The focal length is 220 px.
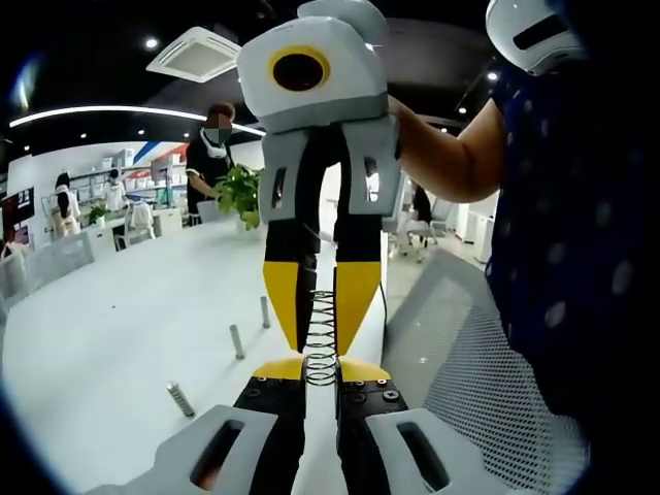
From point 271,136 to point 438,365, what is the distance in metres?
0.283

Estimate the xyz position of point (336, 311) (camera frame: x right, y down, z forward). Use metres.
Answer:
(0.005, 0.026, 0.097)

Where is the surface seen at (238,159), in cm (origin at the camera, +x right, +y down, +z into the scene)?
(-233.2, -254.1, 508.4)

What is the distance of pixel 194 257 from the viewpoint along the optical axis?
2.267ft

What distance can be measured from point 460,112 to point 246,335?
16.948ft

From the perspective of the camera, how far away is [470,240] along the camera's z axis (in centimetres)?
379.0

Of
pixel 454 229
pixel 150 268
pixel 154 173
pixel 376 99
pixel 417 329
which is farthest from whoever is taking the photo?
pixel 454 229

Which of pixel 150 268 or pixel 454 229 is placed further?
pixel 454 229

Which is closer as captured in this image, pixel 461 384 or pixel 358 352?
pixel 461 384

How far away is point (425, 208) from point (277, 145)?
375.1 cm

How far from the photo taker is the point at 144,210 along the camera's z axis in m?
1.963

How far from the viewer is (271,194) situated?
0.117 m

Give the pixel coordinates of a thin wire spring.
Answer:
(322,334)

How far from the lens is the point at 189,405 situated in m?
0.165

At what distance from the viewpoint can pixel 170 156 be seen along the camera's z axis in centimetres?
368.3

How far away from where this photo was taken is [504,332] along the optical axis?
14.2 cm

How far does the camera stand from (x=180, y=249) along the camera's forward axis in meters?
0.790

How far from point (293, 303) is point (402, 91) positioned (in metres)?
4.486
